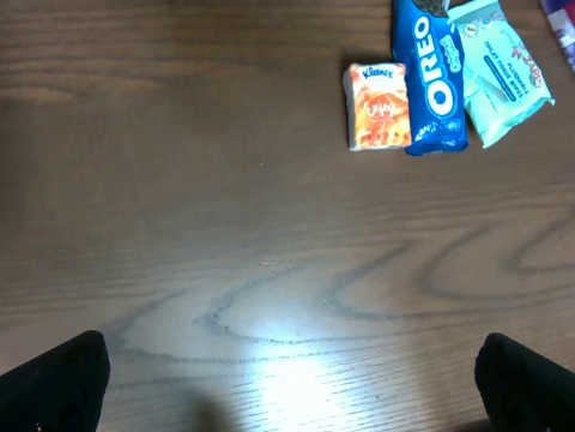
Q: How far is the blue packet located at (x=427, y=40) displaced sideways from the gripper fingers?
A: Right by 12.1 cm
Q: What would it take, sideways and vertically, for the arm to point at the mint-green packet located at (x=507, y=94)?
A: Right by 19.6 cm, up by 1.8 cm
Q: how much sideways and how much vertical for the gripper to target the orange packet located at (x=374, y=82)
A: Right by 7.3 cm, up by 2.9 cm
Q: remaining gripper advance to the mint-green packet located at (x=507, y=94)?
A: Approx. 29.1 cm
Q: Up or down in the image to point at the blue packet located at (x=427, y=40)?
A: Up
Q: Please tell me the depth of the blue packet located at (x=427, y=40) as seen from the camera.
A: Approx. 34.1 cm
